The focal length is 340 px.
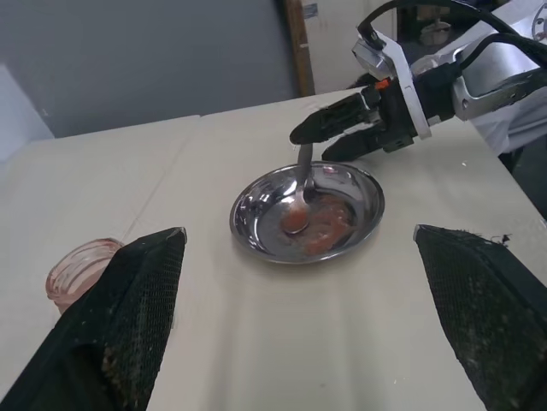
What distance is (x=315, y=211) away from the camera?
32.1 centimetres

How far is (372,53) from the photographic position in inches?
11.97

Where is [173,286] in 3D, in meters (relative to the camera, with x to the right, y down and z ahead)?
(-0.026, 0.021, 0.090)

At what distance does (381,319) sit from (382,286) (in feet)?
0.091

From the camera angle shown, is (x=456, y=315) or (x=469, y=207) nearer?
(x=456, y=315)

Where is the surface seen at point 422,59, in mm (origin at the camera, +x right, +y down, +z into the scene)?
(135, -134, 302)

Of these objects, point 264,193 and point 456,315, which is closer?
point 456,315

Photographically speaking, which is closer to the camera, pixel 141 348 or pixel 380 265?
pixel 141 348

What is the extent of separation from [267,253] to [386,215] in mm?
112

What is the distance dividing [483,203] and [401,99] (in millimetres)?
112

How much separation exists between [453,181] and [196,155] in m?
0.332

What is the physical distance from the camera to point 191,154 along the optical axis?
1.623 feet

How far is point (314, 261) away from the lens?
0.257 meters

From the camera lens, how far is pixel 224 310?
0.863 ft

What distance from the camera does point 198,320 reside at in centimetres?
26.1

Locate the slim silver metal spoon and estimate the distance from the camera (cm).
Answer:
(301, 182), 34.4 cm

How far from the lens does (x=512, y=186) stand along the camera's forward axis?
0.293 m

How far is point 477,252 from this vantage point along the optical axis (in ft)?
0.232
